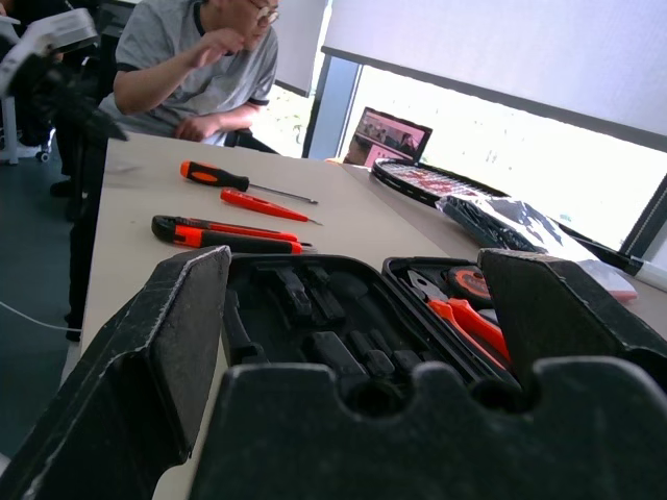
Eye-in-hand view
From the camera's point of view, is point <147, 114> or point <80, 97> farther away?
Point <147, 114>
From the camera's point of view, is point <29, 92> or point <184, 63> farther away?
Point <184, 63>
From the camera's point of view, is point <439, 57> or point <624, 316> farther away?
Point <439, 57>
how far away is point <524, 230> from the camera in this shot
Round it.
Around 0.53 metres
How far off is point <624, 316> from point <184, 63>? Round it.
Around 0.96 metres
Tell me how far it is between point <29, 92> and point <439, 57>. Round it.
Around 0.89 metres
